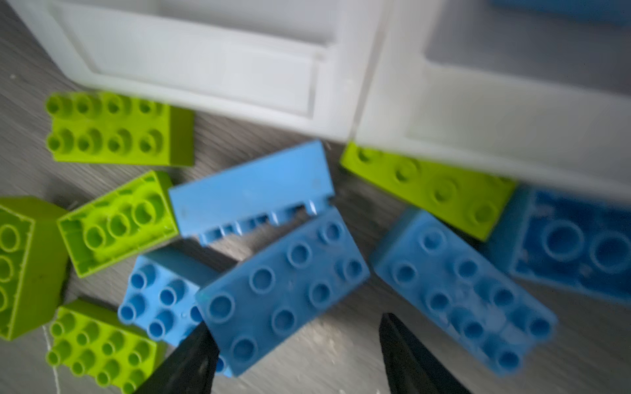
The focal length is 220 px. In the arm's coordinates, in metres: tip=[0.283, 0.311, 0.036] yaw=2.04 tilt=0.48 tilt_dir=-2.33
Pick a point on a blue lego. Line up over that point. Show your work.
Blue lego: pixel (224, 204)
Where the gripper would land: (299, 324)
Gap right in the picture ≈ -0.027 m
Gap up in the picture ≈ 0.048 m
Picture right, in the arm's axes = (cos(yaw), sin(yaw)) = (cos(2.04), sin(2.04)) = (-0.452, 0.892)
Picture up, in the arm's axes = (-sin(yaw), cos(yaw)) = (-0.892, -0.452)
Move = gap right * picture right + gap up * picture up = -0.027 * (-0.452, 0.892) + 0.048 * (-0.892, -0.452) = (-0.031, -0.046) m
Goal = tip + move = (0.283, 0.311) + (-0.031, -0.046) = (0.252, 0.265) m
Length of the move = sqrt((-0.031)^2 + (-0.046)^2) = 0.055 m
Lined up already (within 0.02 m)? 0.055 >= 0.02, so no
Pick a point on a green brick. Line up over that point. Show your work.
Green brick: pixel (108, 127)
Where the gripper would land: (299, 324)
Gap right in the picture ≈ -0.089 m
Gap up in the picture ≈ 0.082 m
Picture right, in the arm's axes = (cos(yaw), sin(yaw)) = (cos(2.04), sin(2.04)) = (-0.452, 0.892)
Picture up, in the arm's axes = (-sin(yaw), cos(yaw)) = (-0.892, -0.452)
Move = gap right * picture right + gap up * picture up = -0.089 * (-0.452, 0.892) + 0.082 * (-0.892, -0.452) = (-0.033, -0.116) m
Goal = tip + move = (0.283, 0.311) + (-0.033, -0.116) = (0.250, 0.195) m
Length of the move = sqrt((-0.033)^2 + (-0.116)^2) = 0.121 m
Lined up already (within 0.02 m)? 0.121 >= 0.02, so no
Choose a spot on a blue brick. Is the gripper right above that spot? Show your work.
Blue brick: pixel (430, 266)
Where the gripper would land: (299, 324)
Gap right in the picture ≈ 0.053 m
Gap up in the picture ≈ 0.025 m
Picture right, in the arm's axes = (cos(yaw), sin(yaw)) = (cos(2.04), sin(2.04)) = (-0.452, 0.892)
Picture up, in the arm's axes = (-sin(yaw), cos(yaw)) = (-0.892, -0.452)
Move = gap right * picture right + gap up * picture up = 0.053 * (-0.452, 0.892) + 0.025 * (-0.892, -0.452) = (-0.046, 0.036) m
Goal = tip + move = (0.283, 0.311) + (-0.046, 0.036) = (0.237, 0.347) m
Length of the move = sqrt((-0.046)^2 + 0.036^2) = 0.058 m
Lined up (within 0.02 m)? 0.058 >= 0.02, so no
